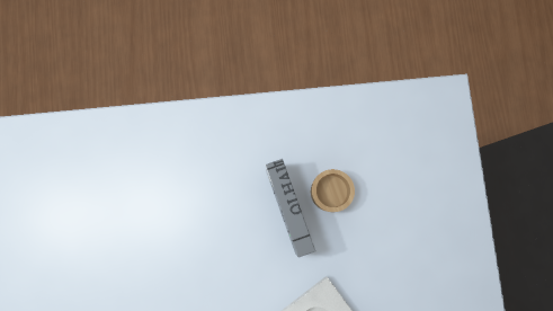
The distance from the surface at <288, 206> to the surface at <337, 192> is 0.06 m.
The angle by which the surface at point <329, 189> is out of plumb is 90 degrees.
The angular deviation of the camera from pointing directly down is 10 degrees.
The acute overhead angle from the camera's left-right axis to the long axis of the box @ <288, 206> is 70 degrees.
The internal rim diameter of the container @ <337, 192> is 0.03 m.
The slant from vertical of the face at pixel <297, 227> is 90 degrees.
